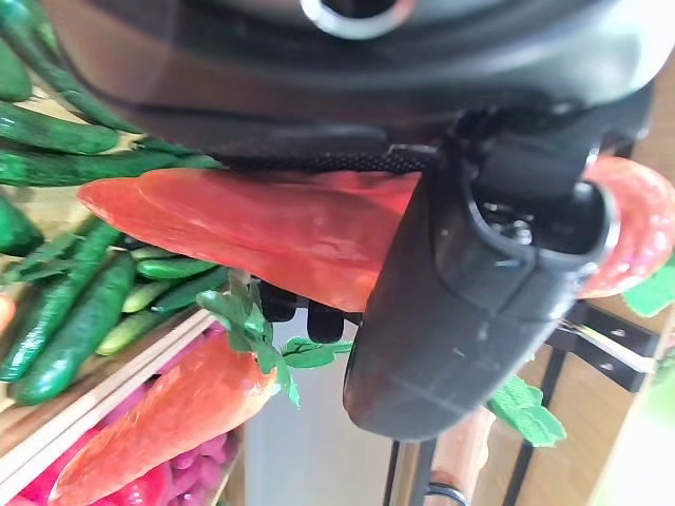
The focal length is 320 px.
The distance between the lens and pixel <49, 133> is 0.271 metres.
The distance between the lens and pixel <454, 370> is 0.074 metres.
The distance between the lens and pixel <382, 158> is 0.071 metres.
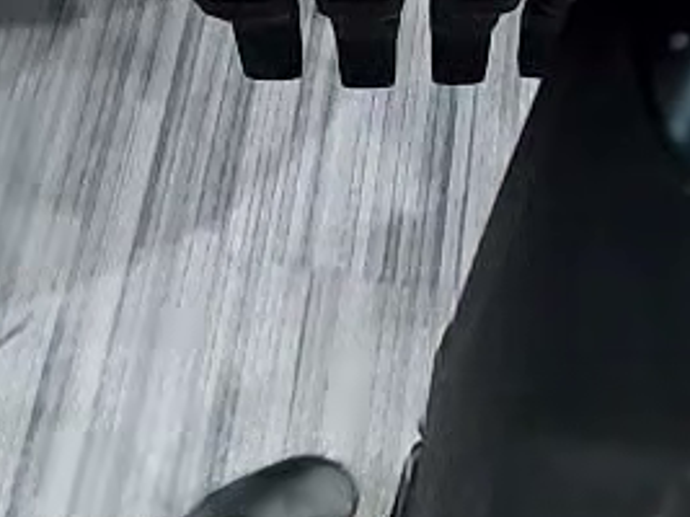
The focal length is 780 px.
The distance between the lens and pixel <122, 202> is 0.621 metres.
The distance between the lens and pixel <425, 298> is 0.637 metres.
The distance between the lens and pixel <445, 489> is 0.069 metres.
